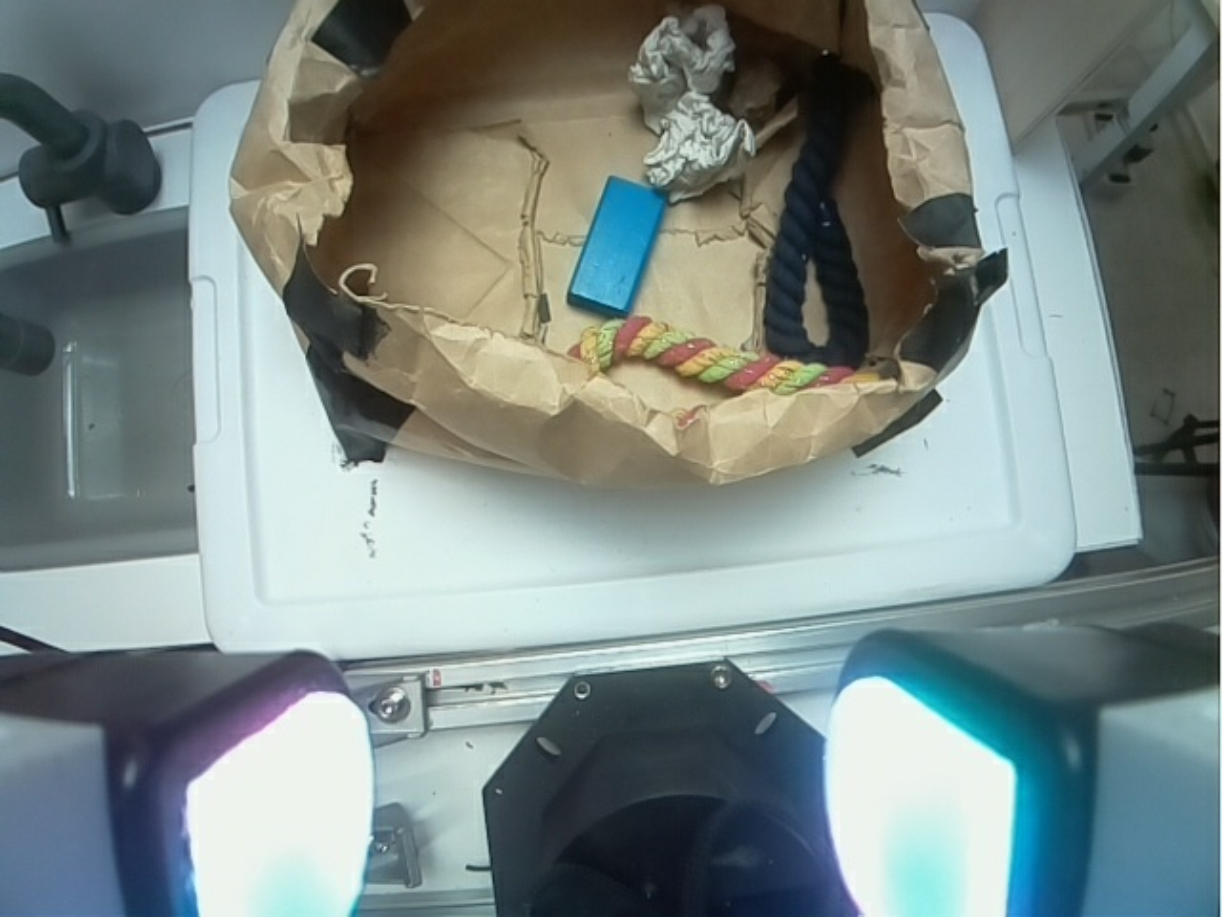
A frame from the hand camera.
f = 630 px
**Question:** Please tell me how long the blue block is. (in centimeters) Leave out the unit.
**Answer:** 6.4

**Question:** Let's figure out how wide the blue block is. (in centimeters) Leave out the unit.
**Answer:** 3.0

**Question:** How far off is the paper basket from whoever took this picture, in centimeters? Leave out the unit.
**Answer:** 20.1

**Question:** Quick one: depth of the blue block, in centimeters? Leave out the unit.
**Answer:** 28.7

